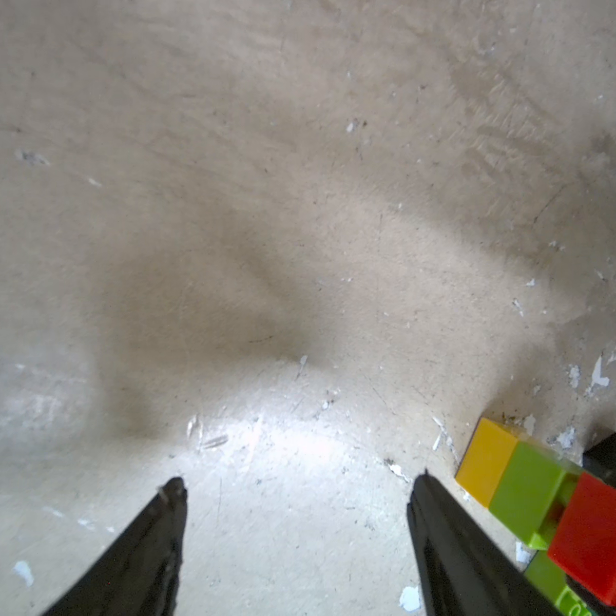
**Question:** Q: how far are the fingertips from the lime green brick at (538, 482) (millimeters)? Answer in a sentence.
**Answer:** I'd put it at 100 mm.

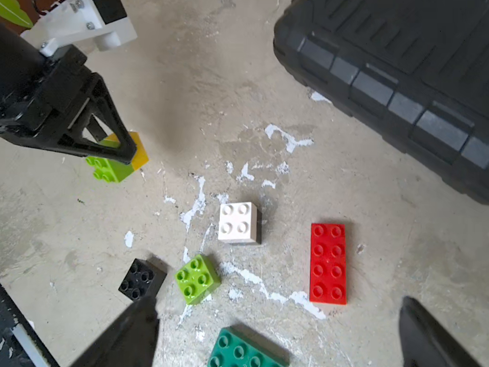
**Question:** Q: how far are the fingertips from the lime green brick at (197, 277) (millimeters)? Answer in a sentence.
**Answer:** I'd put it at 234 mm.

